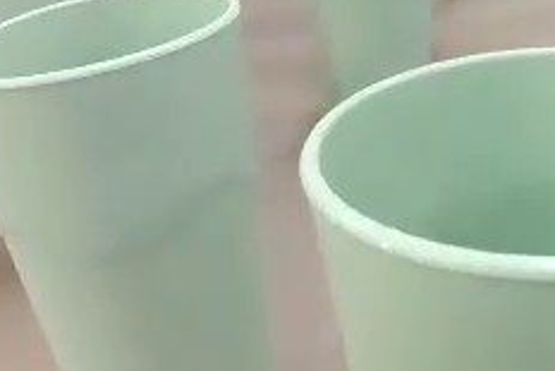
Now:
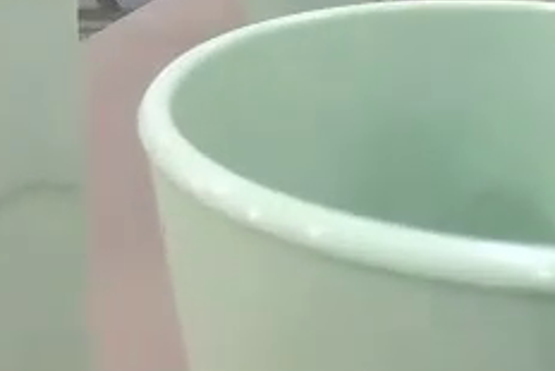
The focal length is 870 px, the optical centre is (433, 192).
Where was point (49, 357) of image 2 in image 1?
[238, 313]
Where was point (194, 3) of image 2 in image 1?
out of view
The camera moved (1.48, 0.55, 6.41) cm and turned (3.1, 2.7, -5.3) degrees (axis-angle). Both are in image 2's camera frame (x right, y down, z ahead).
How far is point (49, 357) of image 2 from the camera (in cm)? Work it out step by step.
In image 1: (238, 313)
Lens distortion: too large to triangulate
Estimated depth: about 18.6 cm
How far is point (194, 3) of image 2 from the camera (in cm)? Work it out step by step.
In image 1: out of view, so can't triangulate
Estimated depth: about 85.4 cm
